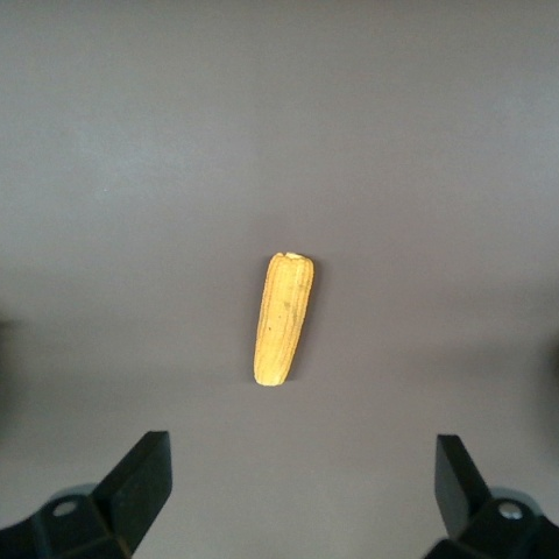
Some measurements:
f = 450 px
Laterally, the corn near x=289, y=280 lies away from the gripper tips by 3.8 cm to the left.
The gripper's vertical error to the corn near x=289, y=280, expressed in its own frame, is 2.3 cm up.
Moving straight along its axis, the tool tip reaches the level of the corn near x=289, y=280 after 33.3 cm.
